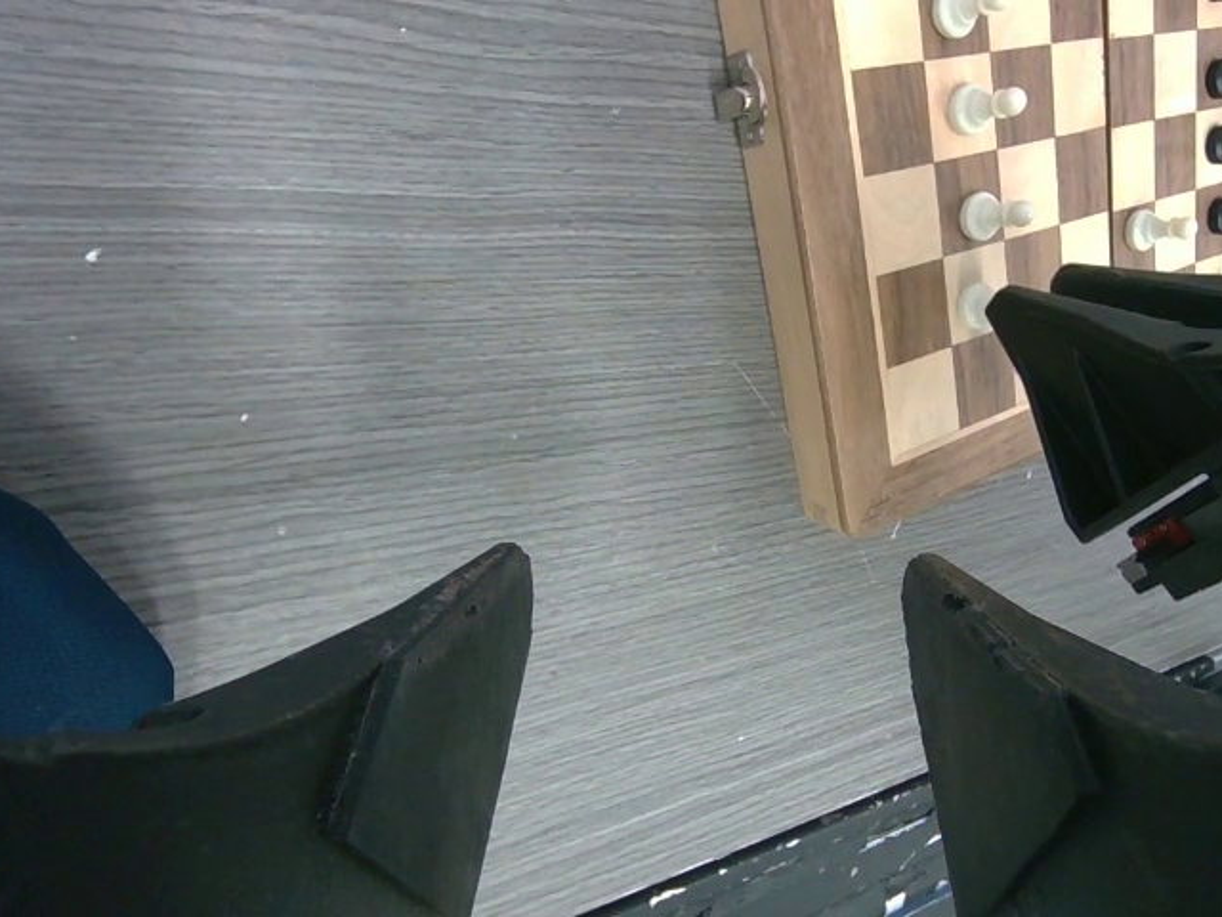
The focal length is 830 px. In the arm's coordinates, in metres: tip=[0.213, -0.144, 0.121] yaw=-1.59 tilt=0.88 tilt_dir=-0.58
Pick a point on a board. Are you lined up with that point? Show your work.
Board: at (1152, 115)
Where the gripper would land if it went straight down: (517, 473)
Offset right in the image ≈ 0.245 m
Offset up in the image ≈ 0.124 m
Image right, in the arm's axes = (cos(yaw), sin(yaw)) = (cos(-1.59), sin(-1.59)) = (-0.019, -1.000)
Image up, in the arm's axes = (-sin(yaw), cos(yaw)) = (1.000, -0.019)
Move = offset right × image right + offset up × image up = 0.245 × (-0.019, -1.000) + 0.124 × (1.000, -0.019) = (0.119, -0.247) m
Target = tip + move = (0.213, -0.144) + (0.119, -0.247) = (0.332, -0.391) m
Distance to move = √(0.119² + (-0.247)²) = 0.274 m
Lined up (within 0.02 m)? 0.274 ≥ 0.02, so no
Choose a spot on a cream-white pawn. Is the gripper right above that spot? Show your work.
Cream-white pawn: at (1146, 228)
Where the gripper would land if it went straight down: (517, 473)
Offset right in the image ≈ 0.239 m
Offset up in the image ≈ 0.081 m
Image right, in the arm's axes = (cos(yaw), sin(yaw)) = (cos(-1.59), sin(-1.59)) = (-0.019, -1.000)
Image up, in the arm's axes = (-sin(yaw), cos(yaw)) = (1.000, -0.019)
Move = offset right × image right + offset up × image up = 0.239 × (-0.019, -1.000) + 0.081 × (1.000, -0.019) = (0.076, -0.241) m
Target = tip + move = (0.213, -0.144) + (0.076, -0.241) = (0.289, -0.385) m
Distance to move = √(0.076² + (-0.241)²) = 0.253 m
Lined up (within 0.02 m)? 0.253 ≥ 0.02, so no
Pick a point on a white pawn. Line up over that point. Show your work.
White pawn: at (978, 106)
Where the gripper would land if it went straight down: (517, 473)
Offset right in the image ≈ 0.141 m
Offset up in the image ≈ 0.112 m
Image right, in the arm's axes = (cos(yaw), sin(yaw)) = (cos(-1.59), sin(-1.59)) = (-0.019, -1.000)
Image up, in the arm's axes = (-sin(yaw), cos(yaw)) = (1.000, -0.019)
Move = offset right × image right + offset up × image up = 0.141 × (-0.019, -1.000) + 0.112 × (1.000, -0.019) = (0.109, -0.143) m
Target = tip + move = (0.213, -0.144) + (0.109, -0.143) = (0.322, -0.287) m
Distance to move = √(0.109² + (-0.143)²) = 0.180 m
Lined up to begin with (within 0.02 m)? 0.180 ≥ 0.02, so no
